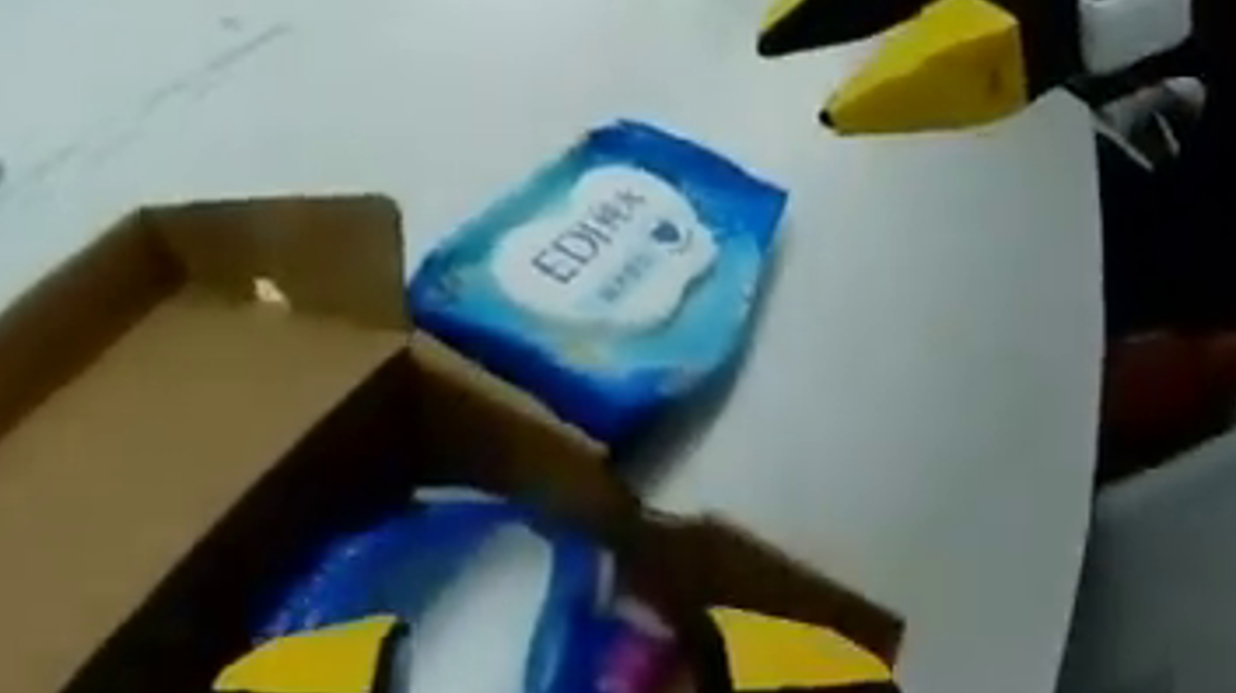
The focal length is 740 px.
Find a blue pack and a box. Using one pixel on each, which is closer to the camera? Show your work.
Blue pack: pixel (603, 285), depth ≈ 28.9 cm
Box: pixel (64, 530), depth ≈ 16.9 cm
Comparison: 16.9 < 28.9
Answer: box
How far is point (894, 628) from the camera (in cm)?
15.4
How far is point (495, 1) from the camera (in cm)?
52.0
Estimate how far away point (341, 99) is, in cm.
41.6
